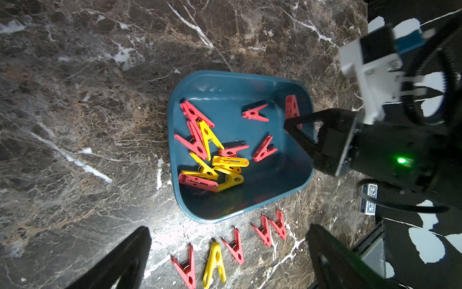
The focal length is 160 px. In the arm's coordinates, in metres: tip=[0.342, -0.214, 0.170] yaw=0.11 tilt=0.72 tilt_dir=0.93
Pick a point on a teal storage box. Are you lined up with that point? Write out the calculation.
Teal storage box: at (225, 87)
Where the gripper would land if lowered vertically: (171, 182)
Gap right in the picture ≈ 0.066 m
Gap up in the picture ≈ 0.125 m
Picture right, in the arm's axes = (cos(yaw), sin(yaw)) = (cos(0.11), sin(0.11)) = (0.994, 0.110)
Picture up, in the arm's axes = (-sin(yaw), cos(yaw)) = (-0.110, 0.994)
Move = gap right × picture right + gap up × picture up = 0.066 × (0.994, 0.110) + 0.125 × (-0.110, 0.994) = (0.052, 0.132) m
Target = tip + move = (0.342, -0.214) + (0.052, 0.132) = (0.394, -0.082) m
Distance to move = √(0.052² + 0.132²) = 0.142 m
Lined up (within 0.02 m)? 0.142 ≥ 0.02, so no
